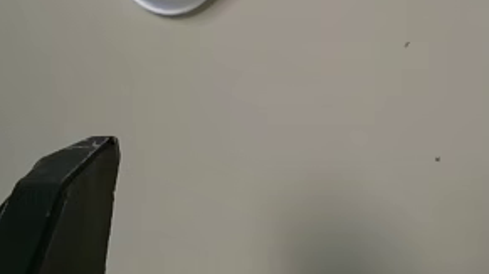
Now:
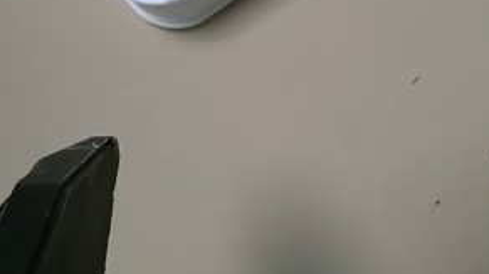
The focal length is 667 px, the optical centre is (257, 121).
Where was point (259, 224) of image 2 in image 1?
[268, 194]
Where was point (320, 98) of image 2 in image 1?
[319, 68]
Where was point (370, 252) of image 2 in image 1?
[378, 214]
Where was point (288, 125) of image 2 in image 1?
[290, 97]
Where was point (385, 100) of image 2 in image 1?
[383, 64]
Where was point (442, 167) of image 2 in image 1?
[444, 124]
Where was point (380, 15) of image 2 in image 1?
out of view
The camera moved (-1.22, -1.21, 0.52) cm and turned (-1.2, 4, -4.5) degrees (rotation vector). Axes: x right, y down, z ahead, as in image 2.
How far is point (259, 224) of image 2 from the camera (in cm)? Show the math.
Match in image 1: (268, 194)
Lens distortion: small
With the camera's turn undone = (268, 194) rotated by (1.2, -4, 4.5) degrees = (216, 179)
Disparity in y = 179 - 224 = -45 px
Pixels from centre = 179 - 121 = 58 px
Depth = (focal length * move down - pixels from centre * move ahead) / disparity = (667 * (-1.21) - 58 * 0.52) / (-45) = (-807.07 - 30.16) / (-45) = -837.23 / (-45) = 18.6 cm
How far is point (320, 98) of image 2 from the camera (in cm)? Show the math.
Match in image 1: (319, 68)
Lens distortion: small
With the camera's turn undone = (319, 68) rotated by (1.2, -4, 4.5) degrees = (277, 57)
Disparity in x = 277 - 320 = -43 px
Pixels from centre = 277 - 257 = 20 px
Depth = (focal length * move right - pixels from centre * move ahead) / disparity = (667 * (-1.22) - 20 * 0.52) / (-43) = (-813.74 - 10.4) / (-43) = -824.14 / (-43) = 19.2 cm
